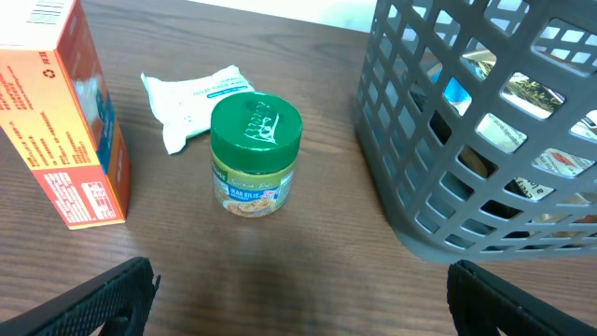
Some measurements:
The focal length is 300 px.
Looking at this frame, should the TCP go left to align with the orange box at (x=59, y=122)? yes
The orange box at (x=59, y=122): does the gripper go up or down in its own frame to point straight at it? up
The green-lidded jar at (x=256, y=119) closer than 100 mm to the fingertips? no
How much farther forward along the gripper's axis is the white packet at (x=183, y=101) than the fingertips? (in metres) roughly 0.216 m
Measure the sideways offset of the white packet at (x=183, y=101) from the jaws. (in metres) left by 0.112 m
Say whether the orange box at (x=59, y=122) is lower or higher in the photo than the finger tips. higher
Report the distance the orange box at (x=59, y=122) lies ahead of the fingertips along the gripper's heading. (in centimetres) roughly 8.3 cm
